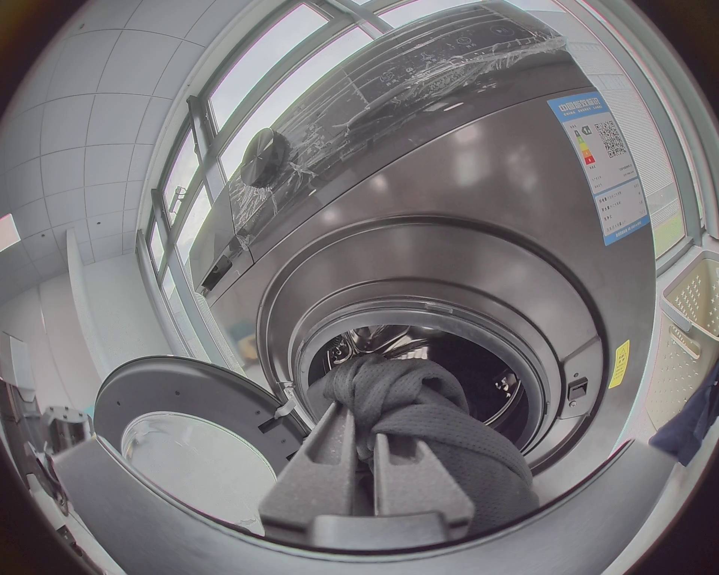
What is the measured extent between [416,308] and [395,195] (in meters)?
0.091

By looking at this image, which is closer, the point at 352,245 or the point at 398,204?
the point at 398,204

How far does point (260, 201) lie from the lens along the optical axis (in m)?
0.173

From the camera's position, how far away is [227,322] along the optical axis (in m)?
0.295

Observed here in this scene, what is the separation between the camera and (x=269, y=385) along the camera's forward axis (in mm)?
299

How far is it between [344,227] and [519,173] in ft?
0.444

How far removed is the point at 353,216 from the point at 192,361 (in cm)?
32.2

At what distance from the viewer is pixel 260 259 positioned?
20.5 centimetres

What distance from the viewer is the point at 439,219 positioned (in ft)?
0.420

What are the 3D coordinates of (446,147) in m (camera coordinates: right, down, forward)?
(0.057, -0.094, 0.107)

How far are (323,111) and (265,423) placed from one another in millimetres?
399

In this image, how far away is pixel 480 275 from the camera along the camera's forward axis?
0.435 feet

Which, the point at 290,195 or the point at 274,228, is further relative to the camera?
the point at 274,228

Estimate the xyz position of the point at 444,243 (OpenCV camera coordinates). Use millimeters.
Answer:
(62, -32, 135)

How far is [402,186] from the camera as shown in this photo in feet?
0.420

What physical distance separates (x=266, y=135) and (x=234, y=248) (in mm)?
136

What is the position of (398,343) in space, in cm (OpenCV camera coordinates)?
(10.3, 15.5, 51.2)

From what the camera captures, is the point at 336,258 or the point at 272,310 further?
the point at 272,310

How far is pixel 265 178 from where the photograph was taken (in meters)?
0.158

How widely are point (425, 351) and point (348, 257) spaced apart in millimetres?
410

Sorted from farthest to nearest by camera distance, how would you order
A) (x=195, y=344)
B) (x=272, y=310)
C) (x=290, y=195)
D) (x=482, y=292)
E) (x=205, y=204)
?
(x=195, y=344)
(x=205, y=204)
(x=272, y=310)
(x=290, y=195)
(x=482, y=292)

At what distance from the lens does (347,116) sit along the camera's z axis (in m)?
0.118

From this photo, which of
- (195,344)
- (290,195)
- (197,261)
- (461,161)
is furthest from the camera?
(195,344)
